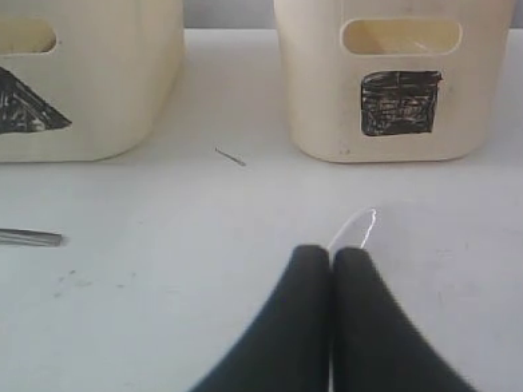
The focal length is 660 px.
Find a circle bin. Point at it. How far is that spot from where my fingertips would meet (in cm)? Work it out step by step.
Where the fingertips would meet: at (324, 290), depth ~ 12.0 cm
Circle bin: at (392, 42), depth ~ 48.7 cm
Ahead = object depth - fingertip depth = 48.7 - 12.0 = 36.7 cm
Right of the fingertips ~ 4.9 cm
Down from the fingertips ~ -8.6 cm
Total distance = sqrt(ahead**2 + right**2 + down**2) = sqrt(36.7**2 + 4.9**2 + (-8.6)**2) = 38.0 cm
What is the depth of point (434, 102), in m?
0.436
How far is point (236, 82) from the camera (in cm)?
59.2
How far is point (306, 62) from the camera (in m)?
0.425
